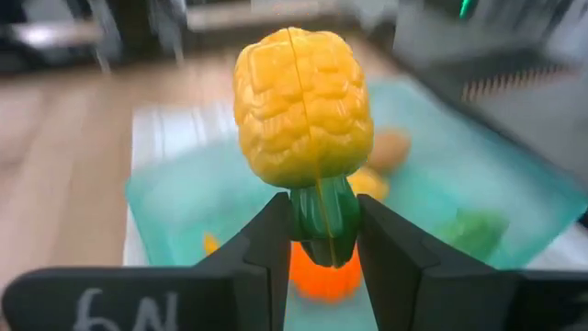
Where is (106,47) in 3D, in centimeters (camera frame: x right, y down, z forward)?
(-28.4, -17.4, 44.5)

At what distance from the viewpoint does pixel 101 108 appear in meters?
0.376

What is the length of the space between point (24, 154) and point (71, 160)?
2.22 inches

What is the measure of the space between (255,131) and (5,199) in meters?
0.317

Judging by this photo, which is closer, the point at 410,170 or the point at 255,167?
the point at 255,167

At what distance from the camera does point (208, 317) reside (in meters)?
0.035

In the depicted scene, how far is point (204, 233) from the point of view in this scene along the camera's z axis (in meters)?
0.246

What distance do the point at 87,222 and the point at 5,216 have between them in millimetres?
77

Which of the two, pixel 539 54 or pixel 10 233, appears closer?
pixel 10 233

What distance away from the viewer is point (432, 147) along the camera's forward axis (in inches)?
11.42

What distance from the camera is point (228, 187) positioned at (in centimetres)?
28.1

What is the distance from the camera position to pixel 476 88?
187.0cm

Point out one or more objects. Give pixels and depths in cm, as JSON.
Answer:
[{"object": "green stem", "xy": [327, 213], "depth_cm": 9.3}]

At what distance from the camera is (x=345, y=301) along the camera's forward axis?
0.685 ft

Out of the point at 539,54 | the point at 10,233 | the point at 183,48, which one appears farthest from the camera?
the point at 539,54

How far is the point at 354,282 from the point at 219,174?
166 mm

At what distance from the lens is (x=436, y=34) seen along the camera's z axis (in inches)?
98.47

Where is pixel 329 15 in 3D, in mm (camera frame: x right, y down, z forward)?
(67, -276, 553)
